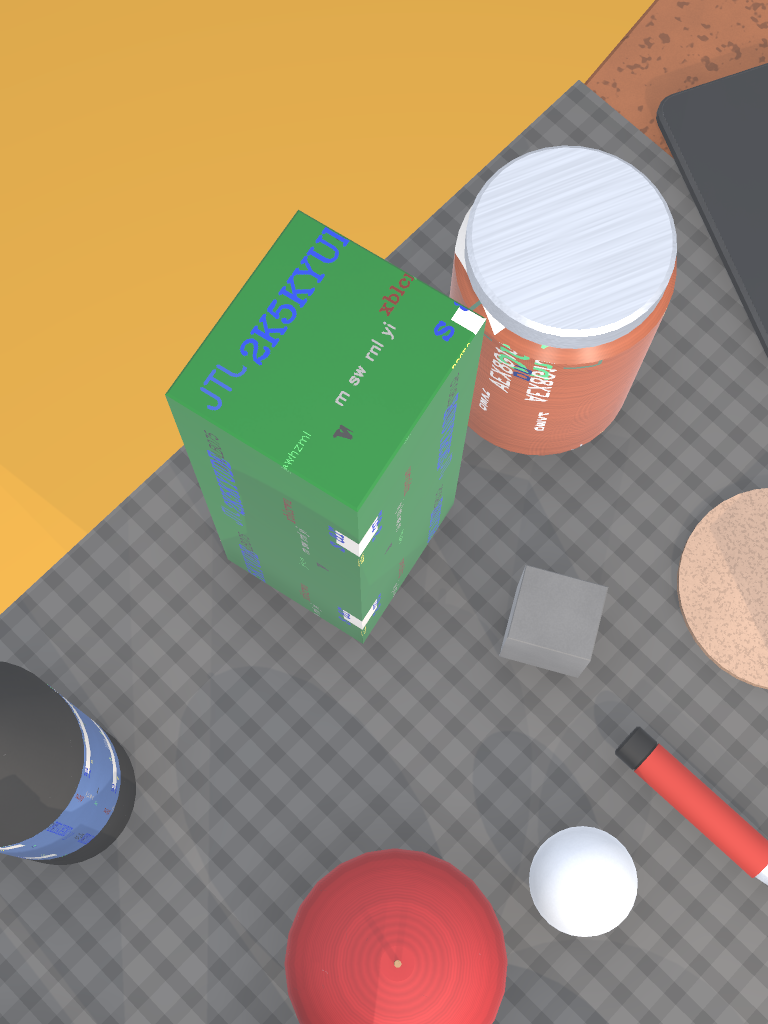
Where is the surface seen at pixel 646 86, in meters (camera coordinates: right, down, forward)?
(0.127, -0.206, 0.717)

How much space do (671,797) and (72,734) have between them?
0.254 meters

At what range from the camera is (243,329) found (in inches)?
18.09

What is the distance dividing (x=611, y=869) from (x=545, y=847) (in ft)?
0.092

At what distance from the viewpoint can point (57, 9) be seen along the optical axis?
1611 millimetres

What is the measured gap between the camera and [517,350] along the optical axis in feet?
1.820

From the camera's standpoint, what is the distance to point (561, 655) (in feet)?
1.975

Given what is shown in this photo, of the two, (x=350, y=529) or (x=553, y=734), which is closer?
(x=350, y=529)

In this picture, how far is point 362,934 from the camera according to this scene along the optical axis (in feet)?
1.746

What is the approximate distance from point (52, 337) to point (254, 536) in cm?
99.6

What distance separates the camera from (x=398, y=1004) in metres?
0.525

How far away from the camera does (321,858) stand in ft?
2.012

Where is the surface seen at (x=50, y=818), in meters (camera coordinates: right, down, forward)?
(-0.112, 0.103, 0.497)

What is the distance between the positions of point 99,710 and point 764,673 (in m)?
0.284

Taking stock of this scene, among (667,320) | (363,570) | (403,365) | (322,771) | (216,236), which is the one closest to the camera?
(403,365)

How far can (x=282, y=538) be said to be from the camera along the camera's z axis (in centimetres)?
54.1

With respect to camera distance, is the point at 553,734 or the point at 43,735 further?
the point at 553,734
